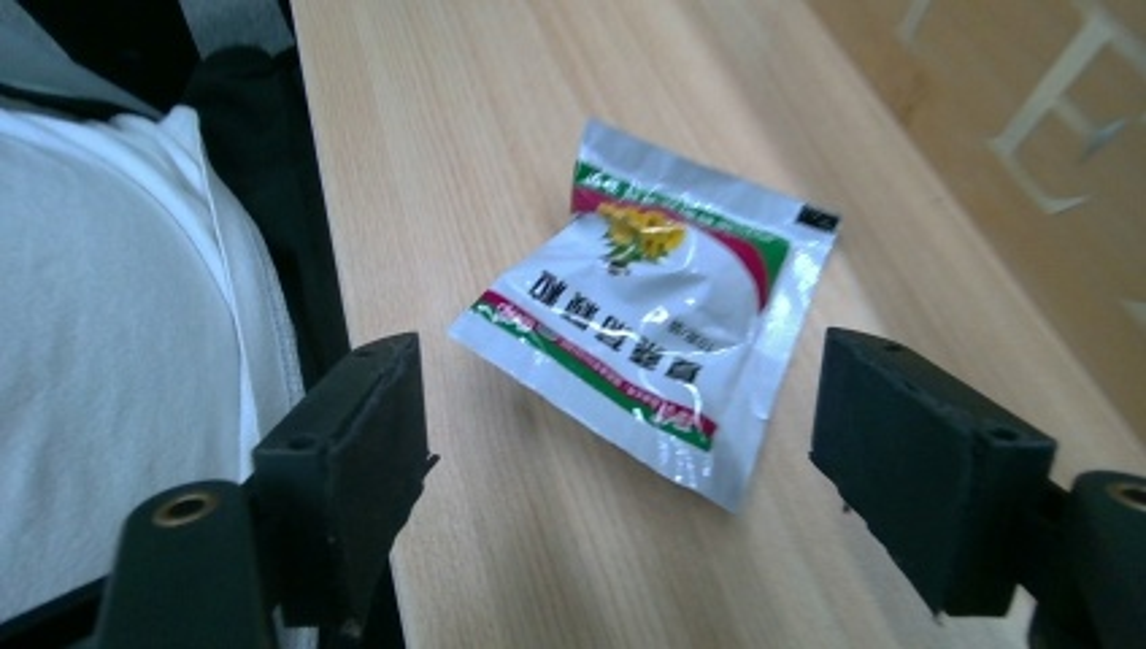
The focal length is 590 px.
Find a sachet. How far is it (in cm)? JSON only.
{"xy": [650, 315], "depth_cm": 13.6}
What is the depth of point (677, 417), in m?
0.126
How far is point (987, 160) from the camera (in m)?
0.143
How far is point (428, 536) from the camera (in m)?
0.128
